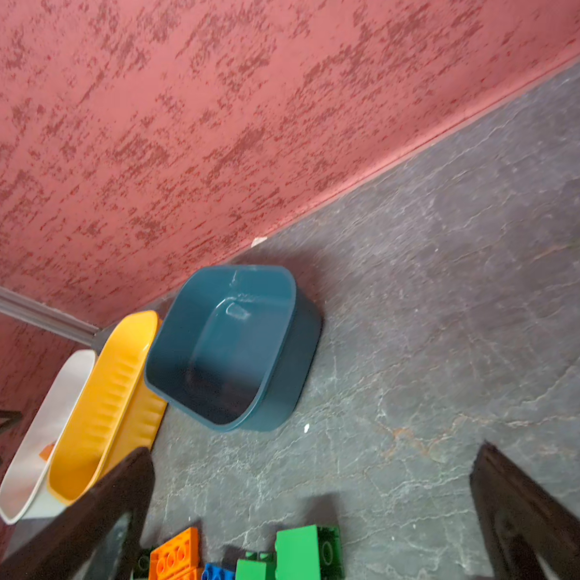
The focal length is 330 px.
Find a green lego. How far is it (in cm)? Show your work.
Pixel: (309, 550)
Edge pixels: (276, 552), (341, 552)
Apparent size = 341 − 276 = 65 px
Physical size ≈ 4.9 cm
Distance from the camera = focal length × physical size / apparent size = 330 × 4.9 / 65 = 24.9 cm
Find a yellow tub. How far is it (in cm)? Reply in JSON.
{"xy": [79, 460], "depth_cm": 49.5}
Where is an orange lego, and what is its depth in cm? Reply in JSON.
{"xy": [176, 557], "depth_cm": 32.8}
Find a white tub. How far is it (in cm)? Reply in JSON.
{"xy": [31, 502], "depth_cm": 46.1}
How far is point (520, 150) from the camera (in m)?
0.315
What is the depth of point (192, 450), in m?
0.402
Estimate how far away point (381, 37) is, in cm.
33.5
